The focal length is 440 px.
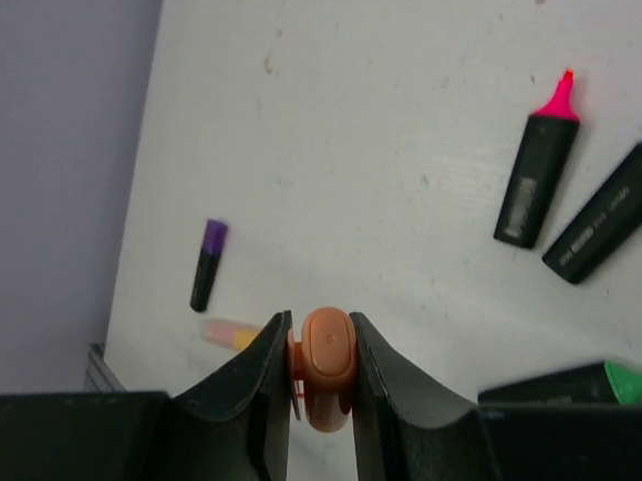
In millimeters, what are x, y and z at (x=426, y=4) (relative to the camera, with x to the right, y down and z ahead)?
(76, -170, 314)

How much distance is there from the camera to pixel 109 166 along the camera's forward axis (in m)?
0.686

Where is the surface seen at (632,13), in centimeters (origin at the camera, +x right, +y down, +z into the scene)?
(16.1, -11.7, 22.3)

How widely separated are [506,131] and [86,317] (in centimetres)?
70.5

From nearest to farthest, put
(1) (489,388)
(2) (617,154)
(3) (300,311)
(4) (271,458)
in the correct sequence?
(4) (271,458) < (2) (617,154) < (1) (489,388) < (3) (300,311)

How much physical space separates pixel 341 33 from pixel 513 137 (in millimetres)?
188

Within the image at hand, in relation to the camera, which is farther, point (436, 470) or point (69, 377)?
point (69, 377)

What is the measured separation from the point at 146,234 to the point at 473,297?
49.2 cm

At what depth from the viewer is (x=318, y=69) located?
39.1 centimetres

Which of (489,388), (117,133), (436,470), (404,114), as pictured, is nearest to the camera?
(436,470)

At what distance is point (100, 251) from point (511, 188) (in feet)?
2.162

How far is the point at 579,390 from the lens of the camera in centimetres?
21.1

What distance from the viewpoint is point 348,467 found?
1.083 ft

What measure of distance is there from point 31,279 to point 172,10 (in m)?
0.446

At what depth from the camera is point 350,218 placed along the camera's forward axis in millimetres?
350

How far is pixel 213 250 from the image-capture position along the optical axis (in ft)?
1.539

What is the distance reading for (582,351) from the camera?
22.5 centimetres

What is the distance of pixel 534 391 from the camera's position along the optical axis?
228 mm

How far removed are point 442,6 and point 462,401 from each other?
0.306 metres

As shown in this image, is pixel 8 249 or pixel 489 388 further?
pixel 8 249

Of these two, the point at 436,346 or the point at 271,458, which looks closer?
the point at 271,458

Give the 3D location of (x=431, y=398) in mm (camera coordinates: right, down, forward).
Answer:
(20, 28, 76)

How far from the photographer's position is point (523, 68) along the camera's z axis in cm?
26.0
